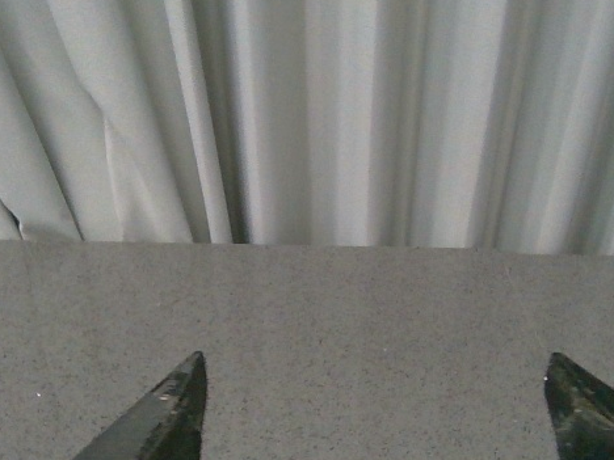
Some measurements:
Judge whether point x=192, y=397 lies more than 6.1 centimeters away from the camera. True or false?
True
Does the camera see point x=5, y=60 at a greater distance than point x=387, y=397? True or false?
True
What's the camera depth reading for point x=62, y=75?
About 64 centimeters
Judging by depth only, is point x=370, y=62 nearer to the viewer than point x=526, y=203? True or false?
True
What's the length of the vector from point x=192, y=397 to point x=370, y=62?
About 56 centimeters
